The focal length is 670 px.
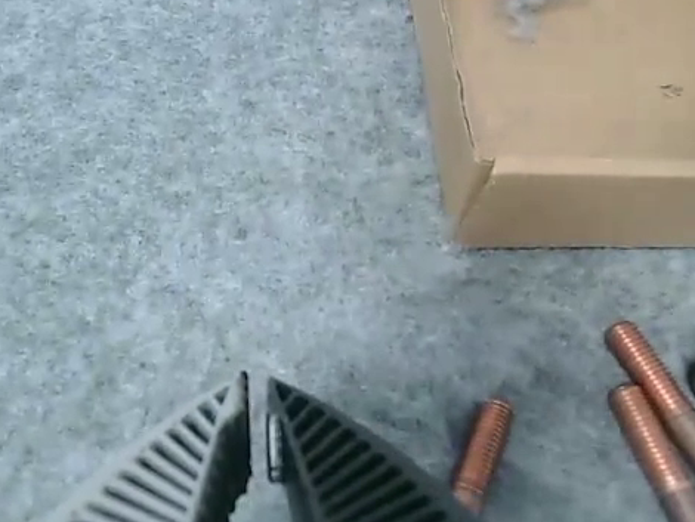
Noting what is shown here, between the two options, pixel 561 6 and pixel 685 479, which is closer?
pixel 685 479

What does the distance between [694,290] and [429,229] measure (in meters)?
0.078

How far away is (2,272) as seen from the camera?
0.185 m

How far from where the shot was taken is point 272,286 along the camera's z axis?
188 mm

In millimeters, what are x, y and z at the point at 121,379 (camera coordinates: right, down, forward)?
(-59, 31, 172)

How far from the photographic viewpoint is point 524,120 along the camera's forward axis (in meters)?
0.223

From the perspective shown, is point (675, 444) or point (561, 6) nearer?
point (675, 444)

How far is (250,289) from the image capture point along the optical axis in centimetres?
18.7

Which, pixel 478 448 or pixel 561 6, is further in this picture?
pixel 561 6

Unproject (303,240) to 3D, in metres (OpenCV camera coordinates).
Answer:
(-0.013, -0.006, 0.196)

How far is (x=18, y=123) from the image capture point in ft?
0.693

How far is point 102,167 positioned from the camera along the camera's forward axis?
205mm

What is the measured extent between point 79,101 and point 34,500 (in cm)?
12.5

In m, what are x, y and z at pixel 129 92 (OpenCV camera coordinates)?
(-0.071, -0.055, 0.220)

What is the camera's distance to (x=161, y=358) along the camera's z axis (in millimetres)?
176

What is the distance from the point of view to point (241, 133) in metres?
0.214

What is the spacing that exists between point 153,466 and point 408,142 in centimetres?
14.7

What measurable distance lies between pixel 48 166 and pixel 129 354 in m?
0.069

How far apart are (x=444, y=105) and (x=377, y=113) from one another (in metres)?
0.025

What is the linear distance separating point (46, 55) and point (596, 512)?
218 mm

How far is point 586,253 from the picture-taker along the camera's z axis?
0.200m
